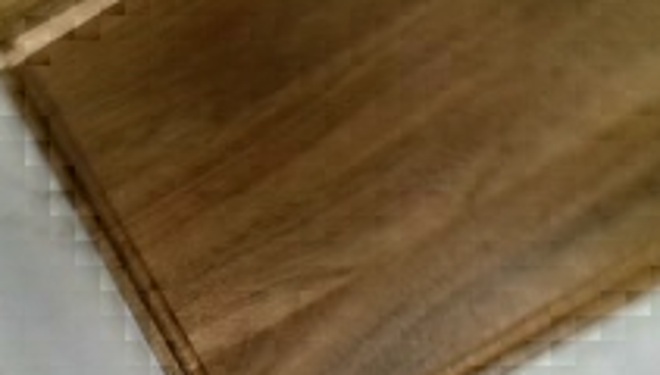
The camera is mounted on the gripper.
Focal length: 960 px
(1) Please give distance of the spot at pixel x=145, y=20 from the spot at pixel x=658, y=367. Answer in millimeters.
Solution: About 266mm.
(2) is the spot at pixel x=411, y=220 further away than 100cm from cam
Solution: No.
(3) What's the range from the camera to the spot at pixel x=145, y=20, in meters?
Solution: About 0.427m.
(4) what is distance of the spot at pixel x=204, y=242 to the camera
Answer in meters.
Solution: About 0.411m.
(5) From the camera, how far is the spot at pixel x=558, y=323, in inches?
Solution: About 15.7in.
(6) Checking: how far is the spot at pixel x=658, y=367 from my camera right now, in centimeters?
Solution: About 41.3cm.
